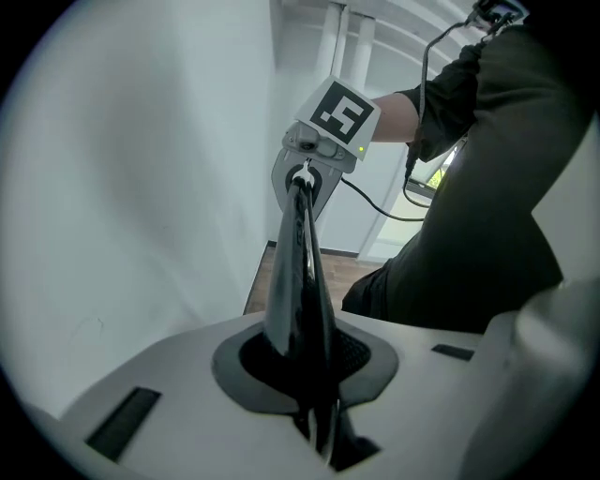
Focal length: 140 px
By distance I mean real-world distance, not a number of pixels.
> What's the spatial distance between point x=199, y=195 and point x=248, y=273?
73.1 centimeters.
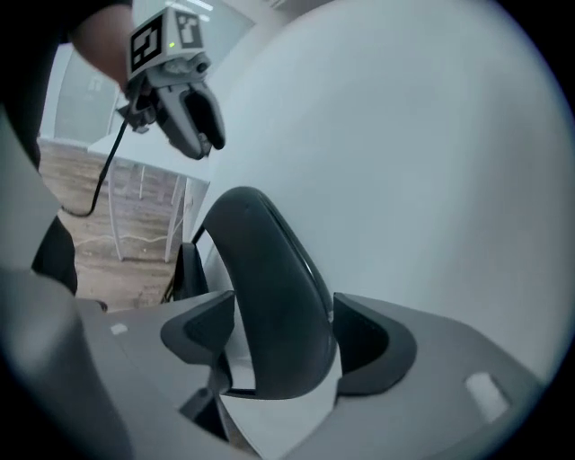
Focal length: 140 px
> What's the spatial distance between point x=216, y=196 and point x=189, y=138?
43.3 centimeters.
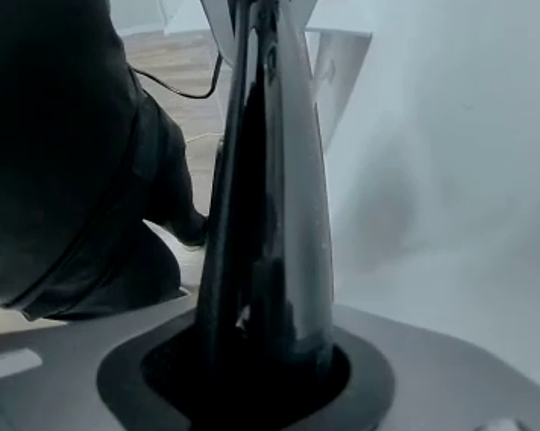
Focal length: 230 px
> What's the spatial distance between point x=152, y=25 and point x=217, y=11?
275.5 centimeters.
